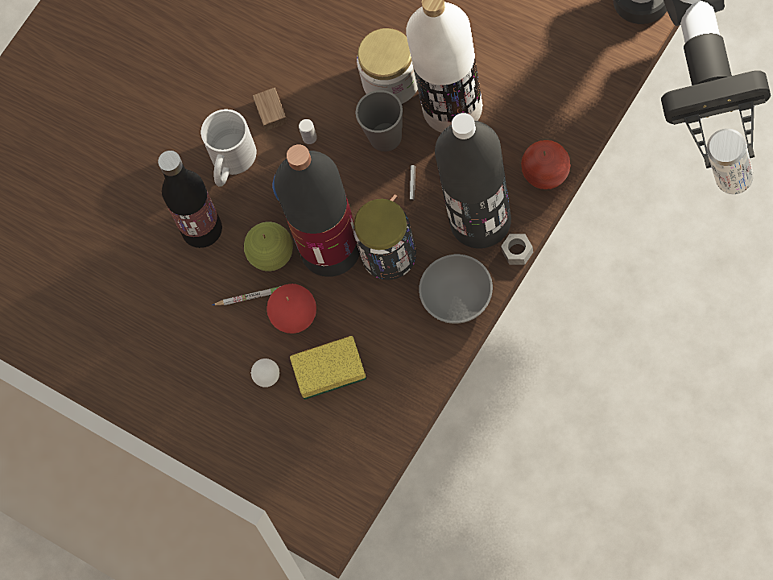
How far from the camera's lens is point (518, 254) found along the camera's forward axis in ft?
9.977

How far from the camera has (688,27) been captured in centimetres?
301.4

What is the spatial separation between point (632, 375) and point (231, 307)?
3.597ft

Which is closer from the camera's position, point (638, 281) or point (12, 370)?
point (12, 370)

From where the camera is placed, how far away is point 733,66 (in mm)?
4151

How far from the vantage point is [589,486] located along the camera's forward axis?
152.46 inches

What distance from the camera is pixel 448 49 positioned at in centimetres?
292.4

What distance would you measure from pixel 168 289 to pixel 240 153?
221 millimetres

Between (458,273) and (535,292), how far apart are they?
98.5 cm

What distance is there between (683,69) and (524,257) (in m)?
1.243

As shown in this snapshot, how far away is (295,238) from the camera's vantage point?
3.003 metres

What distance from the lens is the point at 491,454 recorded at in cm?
391.6

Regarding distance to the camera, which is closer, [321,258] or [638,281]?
[321,258]

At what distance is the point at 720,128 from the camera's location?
4.106 metres

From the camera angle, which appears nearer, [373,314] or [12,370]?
[12,370]

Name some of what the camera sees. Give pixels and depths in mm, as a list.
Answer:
- cup [381,119]: 3151 mm

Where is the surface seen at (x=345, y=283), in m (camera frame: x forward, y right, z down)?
(3.077, -0.059, -0.010)

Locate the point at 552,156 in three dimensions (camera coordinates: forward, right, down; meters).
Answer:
(3.045, 0.234, -0.187)
